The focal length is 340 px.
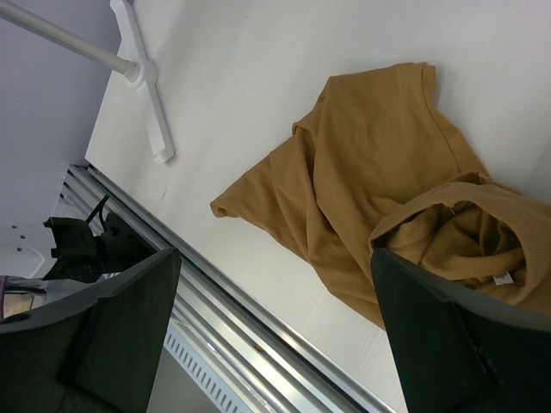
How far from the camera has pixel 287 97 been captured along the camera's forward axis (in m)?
0.433

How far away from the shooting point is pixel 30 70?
0.612 metres

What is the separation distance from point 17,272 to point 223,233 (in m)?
0.266

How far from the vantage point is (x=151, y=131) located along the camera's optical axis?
0.554 m

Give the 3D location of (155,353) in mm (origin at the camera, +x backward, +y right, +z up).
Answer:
(-120, -44, -51)

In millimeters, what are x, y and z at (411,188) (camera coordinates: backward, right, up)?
(-333, 131, 22)

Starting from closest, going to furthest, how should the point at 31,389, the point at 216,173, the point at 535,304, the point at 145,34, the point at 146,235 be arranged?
the point at 31,389
the point at 535,304
the point at 216,173
the point at 146,235
the point at 145,34

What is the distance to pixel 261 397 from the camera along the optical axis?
42.4cm

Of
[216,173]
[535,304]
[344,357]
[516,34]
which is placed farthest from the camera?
[216,173]

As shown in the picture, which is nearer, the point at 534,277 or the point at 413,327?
the point at 413,327

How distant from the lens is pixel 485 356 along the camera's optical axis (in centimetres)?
6.9

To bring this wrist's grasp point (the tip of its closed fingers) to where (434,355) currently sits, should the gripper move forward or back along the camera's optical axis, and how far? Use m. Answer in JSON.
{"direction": "back", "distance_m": 0.057}

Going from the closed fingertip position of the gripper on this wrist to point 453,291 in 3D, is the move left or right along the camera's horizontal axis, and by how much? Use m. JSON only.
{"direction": "right", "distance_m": 0.050}

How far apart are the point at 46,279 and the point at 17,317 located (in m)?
0.463

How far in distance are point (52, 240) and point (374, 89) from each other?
460 mm

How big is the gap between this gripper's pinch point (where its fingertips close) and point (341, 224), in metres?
0.207

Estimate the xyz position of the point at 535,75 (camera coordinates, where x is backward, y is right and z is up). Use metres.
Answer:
(-0.291, 0.224, 0.118)

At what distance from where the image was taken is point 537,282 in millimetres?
220

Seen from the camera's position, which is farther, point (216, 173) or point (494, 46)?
point (216, 173)

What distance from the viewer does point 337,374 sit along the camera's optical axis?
0.379 metres

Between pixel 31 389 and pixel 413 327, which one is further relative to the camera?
pixel 413 327

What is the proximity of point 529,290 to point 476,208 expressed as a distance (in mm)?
85

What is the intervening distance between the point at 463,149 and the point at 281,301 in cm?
26.3

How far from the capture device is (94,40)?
662 mm

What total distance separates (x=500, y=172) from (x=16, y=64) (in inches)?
29.99

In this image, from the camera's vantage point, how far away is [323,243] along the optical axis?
367 mm

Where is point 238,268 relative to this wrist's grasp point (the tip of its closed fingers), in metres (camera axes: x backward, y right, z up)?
(-0.310, -0.054, -0.060)
